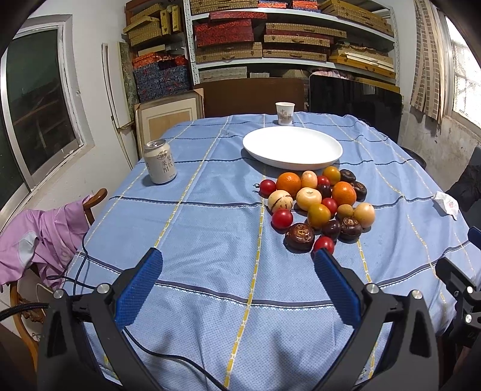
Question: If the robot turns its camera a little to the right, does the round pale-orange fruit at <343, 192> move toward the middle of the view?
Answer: yes

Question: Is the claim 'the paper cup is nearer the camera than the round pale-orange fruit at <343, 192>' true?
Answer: no

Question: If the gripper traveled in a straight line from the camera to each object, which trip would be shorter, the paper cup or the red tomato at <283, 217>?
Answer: the red tomato

